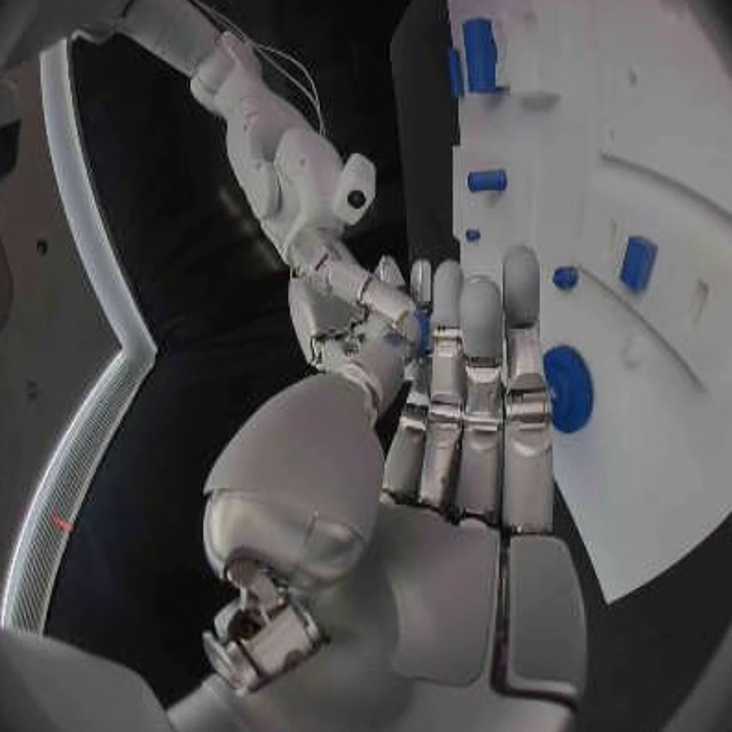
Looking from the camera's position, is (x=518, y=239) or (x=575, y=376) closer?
(x=575, y=376)

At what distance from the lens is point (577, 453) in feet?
0.56

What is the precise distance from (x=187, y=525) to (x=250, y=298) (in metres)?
0.95

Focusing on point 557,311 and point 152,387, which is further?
point 152,387

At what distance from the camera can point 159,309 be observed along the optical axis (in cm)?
127.2

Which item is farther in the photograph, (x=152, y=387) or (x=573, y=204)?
(x=152, y=387)

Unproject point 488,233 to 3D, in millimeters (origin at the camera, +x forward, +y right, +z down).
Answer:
(247, 139, -119)

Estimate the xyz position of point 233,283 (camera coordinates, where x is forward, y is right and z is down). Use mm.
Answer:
(1194, -704, -349)

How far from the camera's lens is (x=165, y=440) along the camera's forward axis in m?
0.96

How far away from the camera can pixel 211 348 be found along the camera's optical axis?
1381 mm

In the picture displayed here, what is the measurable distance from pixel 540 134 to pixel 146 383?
2026 millimetres

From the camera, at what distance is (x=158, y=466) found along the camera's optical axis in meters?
0.87

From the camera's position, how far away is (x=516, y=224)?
19.7cm

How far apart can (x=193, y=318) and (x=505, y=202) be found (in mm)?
1659

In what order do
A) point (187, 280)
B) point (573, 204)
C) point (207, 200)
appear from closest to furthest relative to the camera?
point (573, 204) → point (207, 200) → point (187, 280)

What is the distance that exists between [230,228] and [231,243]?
63mm

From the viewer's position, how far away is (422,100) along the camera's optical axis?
35.1cm

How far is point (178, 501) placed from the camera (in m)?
0.76

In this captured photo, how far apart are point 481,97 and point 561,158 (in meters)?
0.13

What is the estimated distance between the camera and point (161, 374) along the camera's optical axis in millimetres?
1339

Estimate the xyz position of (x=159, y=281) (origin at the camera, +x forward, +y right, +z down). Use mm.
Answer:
(1147, -1220, -392)

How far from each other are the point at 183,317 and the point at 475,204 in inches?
65.51

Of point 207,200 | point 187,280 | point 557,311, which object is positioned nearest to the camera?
point 557,311
